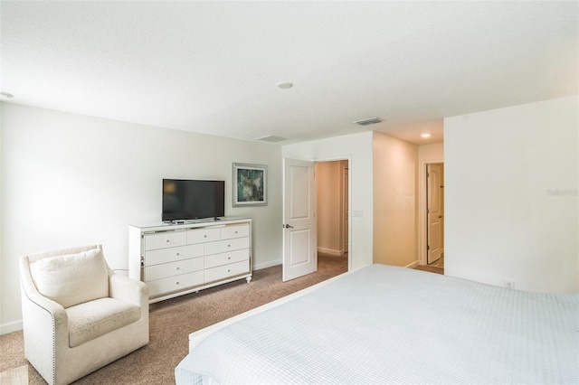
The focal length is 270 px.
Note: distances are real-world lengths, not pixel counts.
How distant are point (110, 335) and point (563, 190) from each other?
443cm

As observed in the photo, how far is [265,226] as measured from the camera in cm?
509

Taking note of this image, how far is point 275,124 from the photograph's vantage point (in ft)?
12.1

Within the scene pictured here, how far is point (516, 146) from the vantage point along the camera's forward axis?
2.95 meters

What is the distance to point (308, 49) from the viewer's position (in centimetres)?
174

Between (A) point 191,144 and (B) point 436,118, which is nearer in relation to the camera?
(B) point 436,118

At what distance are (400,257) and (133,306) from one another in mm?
4052

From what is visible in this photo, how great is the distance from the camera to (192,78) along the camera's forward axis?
2178mm

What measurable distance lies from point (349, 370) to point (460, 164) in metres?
3.09

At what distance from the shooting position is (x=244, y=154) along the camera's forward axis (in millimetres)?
4785

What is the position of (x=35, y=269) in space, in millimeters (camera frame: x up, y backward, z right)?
(-660, -2273, -2167)

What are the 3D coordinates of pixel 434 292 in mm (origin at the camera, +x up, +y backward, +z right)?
(-755, -2010, 1096)

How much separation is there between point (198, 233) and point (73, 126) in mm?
1919

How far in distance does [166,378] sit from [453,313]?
82.9 inches

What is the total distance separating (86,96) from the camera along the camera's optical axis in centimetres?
258

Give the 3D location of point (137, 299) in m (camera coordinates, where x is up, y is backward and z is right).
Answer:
(-0.97, -2.41, -1.37)

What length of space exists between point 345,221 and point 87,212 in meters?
4.87

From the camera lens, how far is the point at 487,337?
54.6 inches

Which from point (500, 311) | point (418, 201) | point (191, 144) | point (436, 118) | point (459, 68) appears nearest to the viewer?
point (500, 311)

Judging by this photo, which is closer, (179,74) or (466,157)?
(179,74)

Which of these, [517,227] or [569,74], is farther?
[517,227]

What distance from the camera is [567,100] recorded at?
266 cm

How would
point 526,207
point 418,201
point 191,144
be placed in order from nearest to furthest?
point 526,207 < point 191,144 < point 418,201
